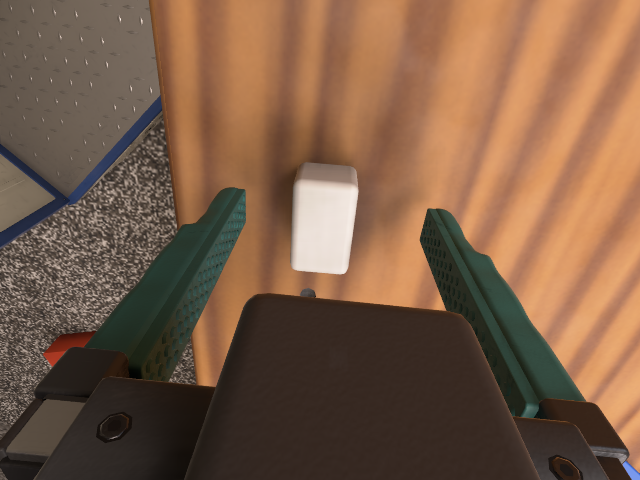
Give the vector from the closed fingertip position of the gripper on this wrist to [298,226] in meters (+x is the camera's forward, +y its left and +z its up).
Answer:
(0.006, 0.017, -0.005)

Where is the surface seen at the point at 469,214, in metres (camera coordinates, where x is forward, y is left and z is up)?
(0.200, -0.081, 0.014)

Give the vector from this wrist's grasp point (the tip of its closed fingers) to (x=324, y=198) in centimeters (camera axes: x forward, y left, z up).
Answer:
(-0.2, 0.5, 0.7)

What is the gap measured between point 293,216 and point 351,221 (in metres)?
0.027

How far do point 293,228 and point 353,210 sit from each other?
0.030 meters

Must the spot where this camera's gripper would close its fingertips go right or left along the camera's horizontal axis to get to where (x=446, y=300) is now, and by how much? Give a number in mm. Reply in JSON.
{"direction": "right", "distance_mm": 38}

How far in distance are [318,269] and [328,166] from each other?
5.2 cm

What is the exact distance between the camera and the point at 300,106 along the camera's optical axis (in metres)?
0.176

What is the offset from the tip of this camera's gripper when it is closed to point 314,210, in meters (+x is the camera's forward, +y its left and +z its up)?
(0.002, 0.009, 0.002)

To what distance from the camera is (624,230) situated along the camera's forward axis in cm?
20.0

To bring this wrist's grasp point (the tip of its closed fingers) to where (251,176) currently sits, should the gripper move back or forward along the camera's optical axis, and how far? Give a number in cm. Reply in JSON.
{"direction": "forward", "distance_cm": 2.7}

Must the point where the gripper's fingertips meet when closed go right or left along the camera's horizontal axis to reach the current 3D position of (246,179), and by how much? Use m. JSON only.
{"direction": "left", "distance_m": 0.046}

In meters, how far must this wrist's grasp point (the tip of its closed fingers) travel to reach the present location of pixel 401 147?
0.051

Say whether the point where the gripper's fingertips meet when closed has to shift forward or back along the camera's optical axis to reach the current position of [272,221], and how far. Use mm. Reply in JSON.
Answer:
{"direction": "forward", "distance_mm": 40}

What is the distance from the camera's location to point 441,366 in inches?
1.65

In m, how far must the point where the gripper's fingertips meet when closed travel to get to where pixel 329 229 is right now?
0.009

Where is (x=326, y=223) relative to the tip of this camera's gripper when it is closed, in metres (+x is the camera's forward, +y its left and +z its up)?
(0.005, 0.004, -0.004)

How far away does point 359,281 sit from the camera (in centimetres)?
22.6

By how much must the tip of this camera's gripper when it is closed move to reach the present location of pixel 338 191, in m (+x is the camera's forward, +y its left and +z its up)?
(-0.003, -0.002, 0.010)

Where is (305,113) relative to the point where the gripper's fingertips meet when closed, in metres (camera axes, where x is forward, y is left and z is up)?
(0.009, 0.014, 0.049)
